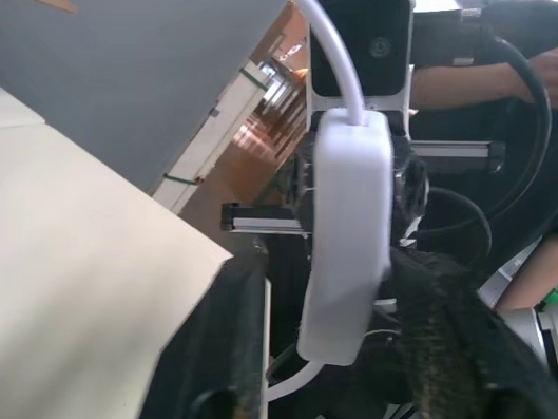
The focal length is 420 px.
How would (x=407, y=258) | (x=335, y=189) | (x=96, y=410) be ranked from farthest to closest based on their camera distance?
(x=96, y=410)
(x=407, y=258)
(x=335, y=189)

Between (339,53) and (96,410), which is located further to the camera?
(96,410)

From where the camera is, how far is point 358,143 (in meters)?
0.080

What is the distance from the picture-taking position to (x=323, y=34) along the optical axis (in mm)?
88

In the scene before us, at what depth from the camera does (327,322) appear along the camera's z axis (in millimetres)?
95

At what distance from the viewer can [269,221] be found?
188 millimetres

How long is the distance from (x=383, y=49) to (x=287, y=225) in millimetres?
85

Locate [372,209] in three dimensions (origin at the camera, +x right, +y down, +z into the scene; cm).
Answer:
(1.9, 0.0, 8.3)

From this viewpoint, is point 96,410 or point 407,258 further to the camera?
point 96,410

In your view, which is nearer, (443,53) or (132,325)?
(443,53)

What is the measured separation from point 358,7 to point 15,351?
0.281 meters

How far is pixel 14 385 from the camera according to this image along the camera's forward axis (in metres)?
0.246

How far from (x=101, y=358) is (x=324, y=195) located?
285 mm

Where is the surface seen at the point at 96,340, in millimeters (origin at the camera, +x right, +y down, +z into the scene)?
(-139, 100, 317)

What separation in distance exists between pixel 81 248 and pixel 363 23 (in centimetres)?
34.0

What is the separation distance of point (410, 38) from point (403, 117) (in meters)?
0.032

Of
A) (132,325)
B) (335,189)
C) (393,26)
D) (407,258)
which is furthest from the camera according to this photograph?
(132,325)

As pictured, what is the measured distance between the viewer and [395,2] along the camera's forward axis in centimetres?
16.5

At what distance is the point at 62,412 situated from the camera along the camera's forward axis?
252 mm

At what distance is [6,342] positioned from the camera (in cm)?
26.7

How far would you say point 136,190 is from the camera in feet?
1.960

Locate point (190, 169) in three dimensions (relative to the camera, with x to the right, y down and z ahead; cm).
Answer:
(-25.8, -11.7, 123.3)

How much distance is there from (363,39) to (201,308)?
135mm
